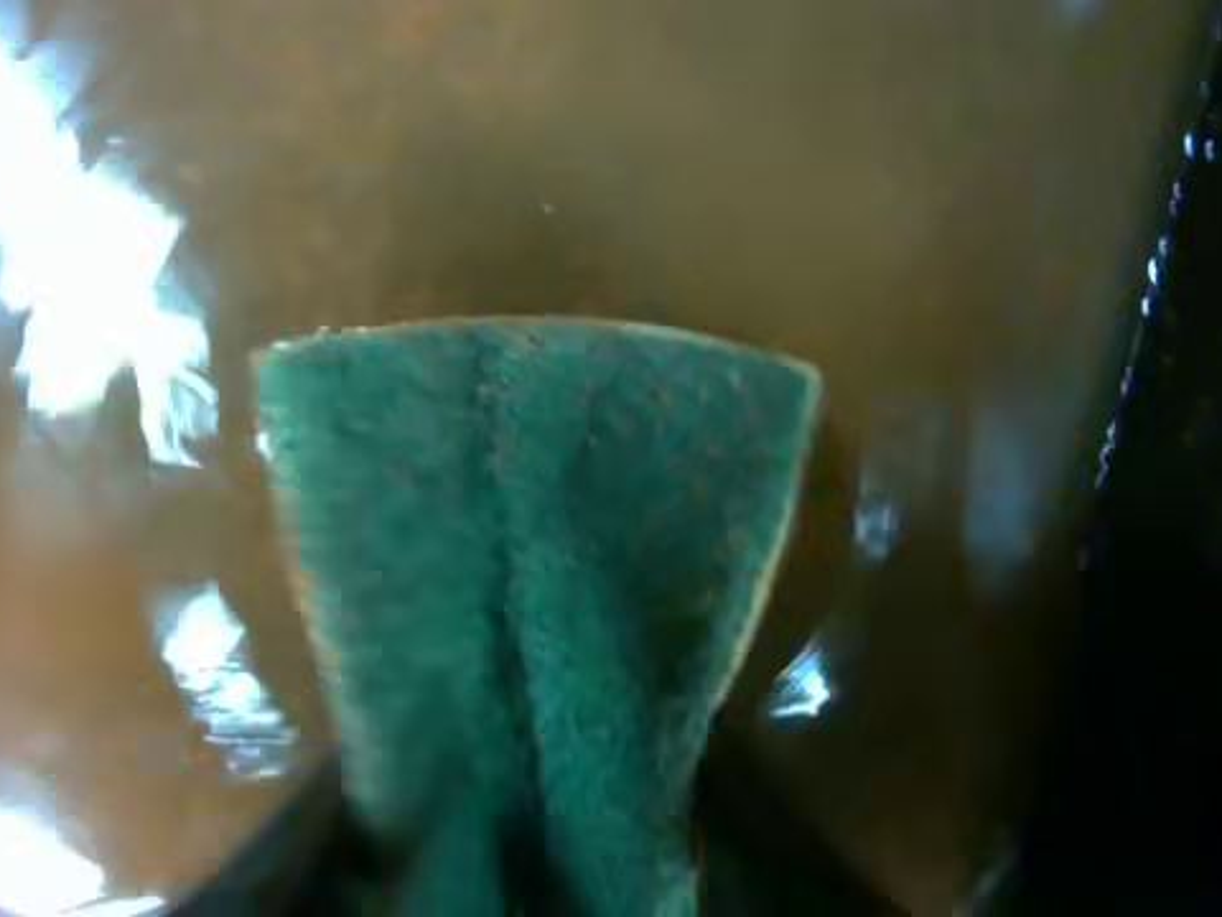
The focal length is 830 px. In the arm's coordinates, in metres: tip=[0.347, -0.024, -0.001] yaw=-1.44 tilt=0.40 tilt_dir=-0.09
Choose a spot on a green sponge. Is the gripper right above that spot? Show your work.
Green sponge: pixel (533, 561)
Spot straight below the gripper: (539, 753)
Offset right in the image ≈ -0.002 m
Offset up in the image ≈ 0.023 m
Image right, in the arm's axes = (cos(yaw), sin(yaw)) = (cos(-1.44), sin(-1.44)) = (0.130, -0.991)
Image up, in the arm's axes = (-sin(yaw), cos(yaw)) = (0.991, 0.130)
Move = offset right × image right + offset up × image up = -0.002 × (0.130, -0.991) + 0.023 × (0.991, 0.130) = (0.023, 0.005) m
Target = tip + move = (0.347, -0.024) + (0.023, 0.005) = (0.370, -0.019) m
Length of the move = √(0.023² + 0.005²) = 0.024 m
Lined up (within 0.02 m)? 0.024 ≥ 0.02, so no
